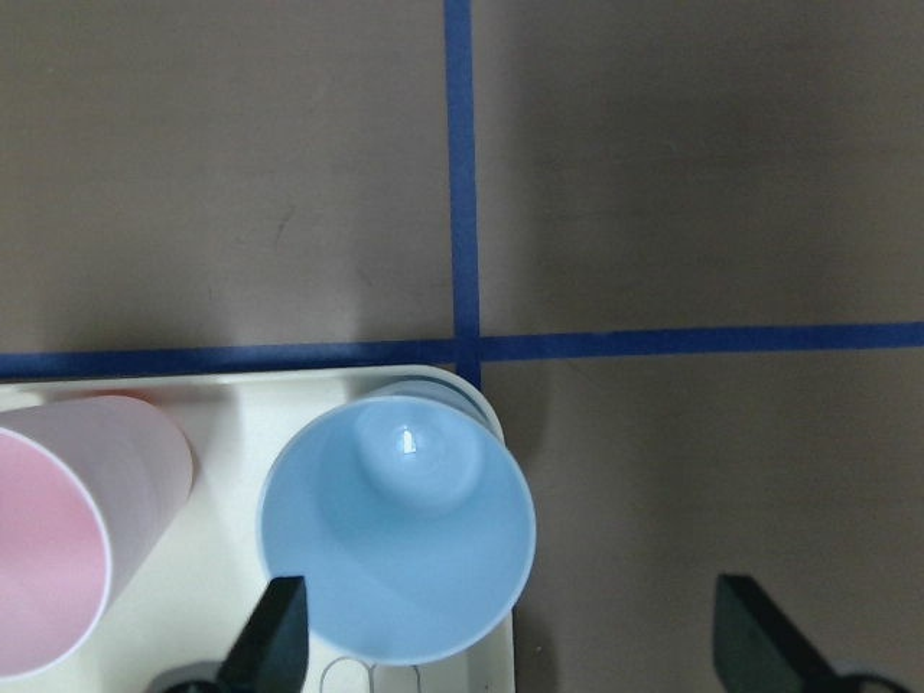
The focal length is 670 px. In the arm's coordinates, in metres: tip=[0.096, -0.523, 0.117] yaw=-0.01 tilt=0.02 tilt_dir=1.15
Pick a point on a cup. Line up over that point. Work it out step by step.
Cup: pixel (94, 468)
Spot straight below the gripper: (508, 534)
Error right in the image: about -0.118 m
Error up in the image: about 0.024 m
Image right, in the arm's axes = (cos(yaw), sin(yaw)) = (cos(-0.01), sin(-0.01)) = (1.000, -0.010)
Image up, in the arm's axes = (-sin(yaw), cos(yaw)) = (0.010, 1.000)
Move = error right * image right + error up * image up = -0.118 * (1.000, -0.010) + 0.024 * (0.010, 1.000) = (-0.118, 0.025) m
Goal = tip + move = (0.096, -0.523) + (-0.118, 0.025) = (-0.022, -0.498) m
Distance to move = sqrt((-0.118)^2 + 0.025^2) = 0.121 m
Lined up before moving (within 0.02 m)? 0.121 >= 0.02, so no
